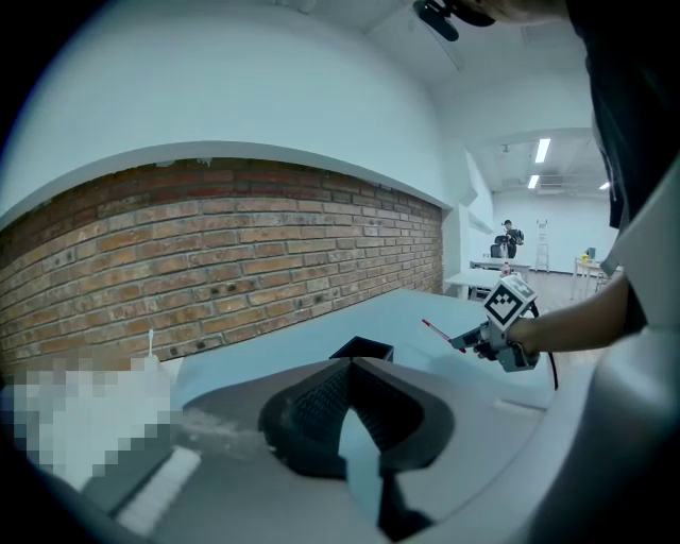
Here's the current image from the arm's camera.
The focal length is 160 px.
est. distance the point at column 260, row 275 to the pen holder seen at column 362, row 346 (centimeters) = 44
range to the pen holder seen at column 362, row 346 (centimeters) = 30
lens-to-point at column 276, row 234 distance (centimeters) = 57
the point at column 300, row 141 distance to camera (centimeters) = 44
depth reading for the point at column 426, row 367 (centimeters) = 34
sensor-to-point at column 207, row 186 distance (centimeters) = 40
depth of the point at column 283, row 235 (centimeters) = 58
